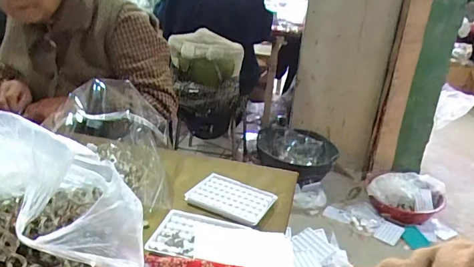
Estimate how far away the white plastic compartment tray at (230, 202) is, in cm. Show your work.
Edge pixels: (194, 186), (267, 212)
Physical span ~ 12.9 cm
Span in the image = sqrt((267 - 194)**2 + (212 - 186)**2) = 77 px
Focal length ~ 400 px
Distance from the camera = focal length * physical span / span in the image = 400 * 12.9 / 77 = 67.0 cm
